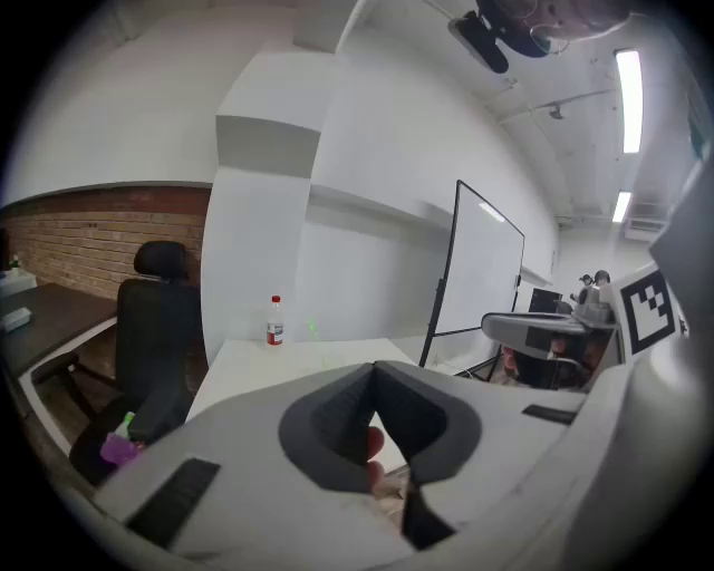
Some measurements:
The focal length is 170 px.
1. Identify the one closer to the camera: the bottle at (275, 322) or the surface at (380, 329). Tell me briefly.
Should be the bottle at (275, 322).
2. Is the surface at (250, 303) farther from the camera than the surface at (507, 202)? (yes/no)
no
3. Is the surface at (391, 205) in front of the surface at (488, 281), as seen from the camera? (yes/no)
yes
